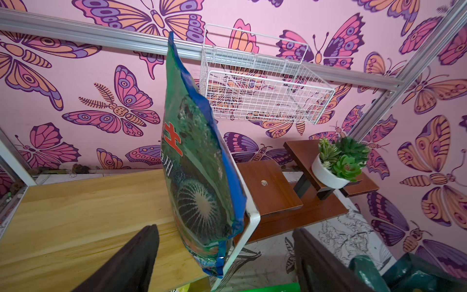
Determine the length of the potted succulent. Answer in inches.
Roughly 4.7 inches.
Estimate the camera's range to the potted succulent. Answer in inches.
Roughly 13.3 inches.
